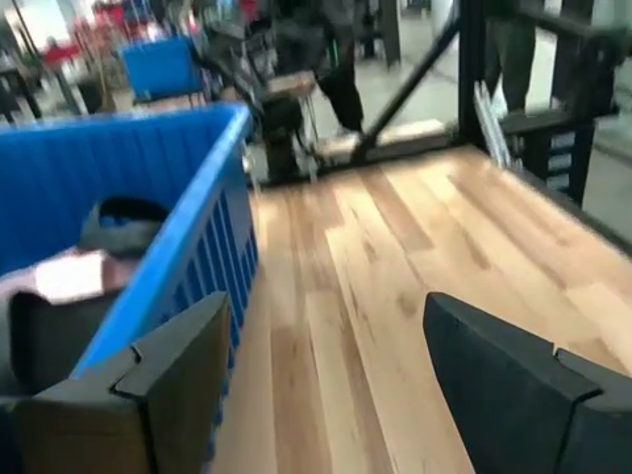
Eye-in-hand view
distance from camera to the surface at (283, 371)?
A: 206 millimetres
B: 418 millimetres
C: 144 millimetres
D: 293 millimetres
B
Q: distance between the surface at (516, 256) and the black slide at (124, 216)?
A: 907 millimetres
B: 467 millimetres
B
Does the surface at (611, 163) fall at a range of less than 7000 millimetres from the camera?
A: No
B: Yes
B
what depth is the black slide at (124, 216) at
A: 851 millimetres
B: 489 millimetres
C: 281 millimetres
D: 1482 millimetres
B
